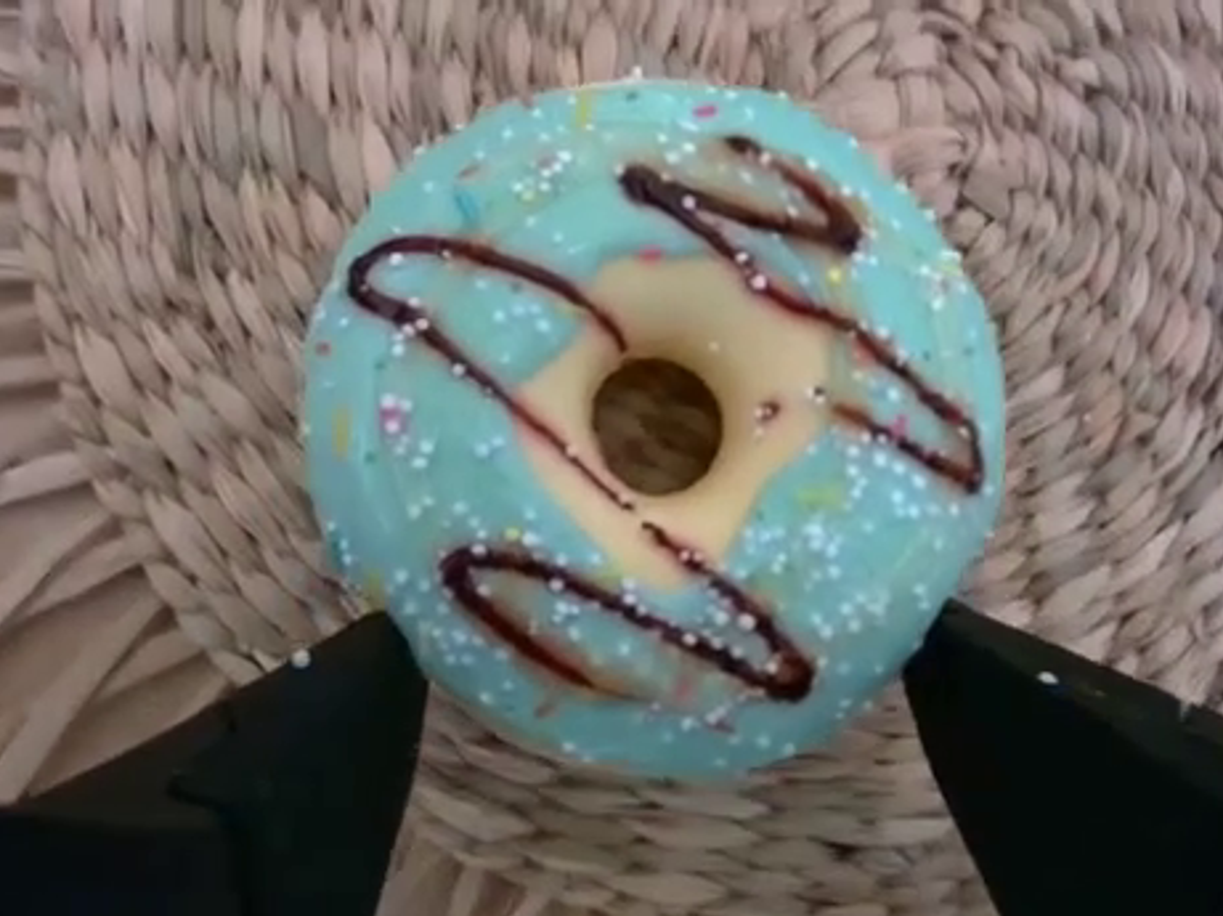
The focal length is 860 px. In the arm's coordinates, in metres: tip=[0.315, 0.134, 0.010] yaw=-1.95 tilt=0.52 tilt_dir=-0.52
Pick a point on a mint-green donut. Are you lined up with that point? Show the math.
Mint-green donut: at (691, 675)
Spot straight below the gripper: (668, 628)
Error right in the image ≈ -0.002 m
Error up in the image ≈ -0.004 m
Image right, in the arm's axes = (cos(yaw), sin(yaw)) = (cos(-1.95), sin(-1.95)) = (-0.370, -0.929)
Image up, in the arm's axes = (-sin(yaw), cos(yaw)) = (0.929, -0.370)
Move = error right × image right + error up × image up = -0.002 × (-0.370, -0.929) + (-0.004) × (0.929, -0.370) = (-0.003, 0.003) m
Goal = tip + move = (0.315, 0.134) + (-0.003, 0.003) = (0.312, 0.137) m
Length of the move = √((-0.003)² + 0.003²) = 0.004 m
Lined up (within 0.02 m)? 0.004 < 0.02, so yes
